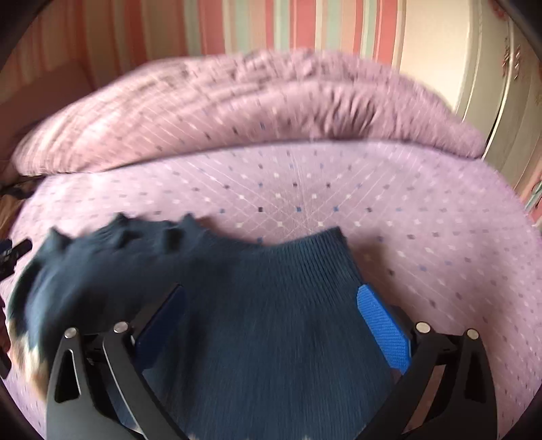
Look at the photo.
Operator: What distance separates the bed at pixel x=338, y=189 from the camera?
Robot: Around 30.6cm
Operator: Pixel x=271, y=223 nearer to the lens than pixel x=186, y=279?
Robot: No
Operator: How far does pixel x=99, y=256 lie from the point of view of this shot?
Robot: Around 20.9cm
Operator: Compare pixel x=171, y=244 with the dark blue sweater at pixel x=257, y=298: which one is closer to the camera?
Robot: The dark blue sweater at pixel x=257, y=298
Operator: i need the depth for pixel x=197, y=337
Robot: Around 14.5cm
